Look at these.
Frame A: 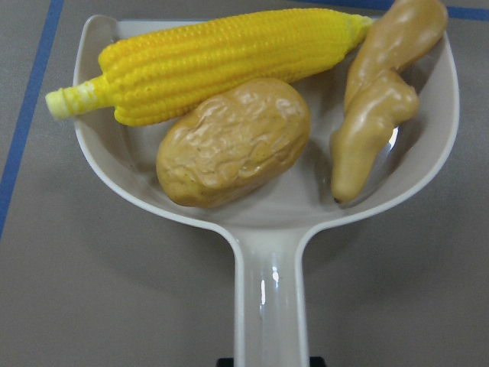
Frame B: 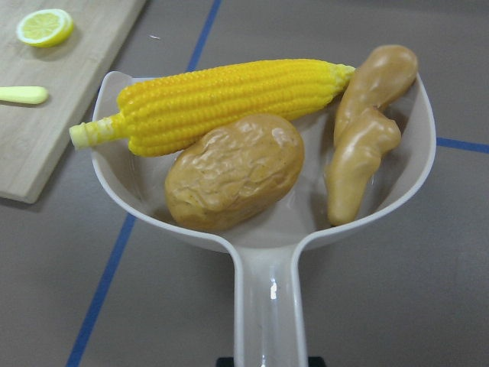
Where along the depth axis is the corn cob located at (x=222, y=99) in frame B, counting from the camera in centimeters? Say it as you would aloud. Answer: Twenty centimetres.
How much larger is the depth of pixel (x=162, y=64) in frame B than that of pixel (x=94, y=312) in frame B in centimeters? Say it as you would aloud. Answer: Thirteen centimetres.
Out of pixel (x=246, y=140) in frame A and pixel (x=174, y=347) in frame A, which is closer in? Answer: Pixel (x=246, y=140) in frame A.
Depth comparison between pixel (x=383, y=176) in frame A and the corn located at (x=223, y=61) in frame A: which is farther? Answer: Pixel (x=383, y=176) in frame A.
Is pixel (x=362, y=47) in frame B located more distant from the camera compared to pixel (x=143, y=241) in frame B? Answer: Yes.
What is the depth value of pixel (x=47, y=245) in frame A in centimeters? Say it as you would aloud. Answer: Twenty-three centimetres.
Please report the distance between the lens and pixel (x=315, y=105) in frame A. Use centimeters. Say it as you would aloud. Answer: Twenty-four centimetres.
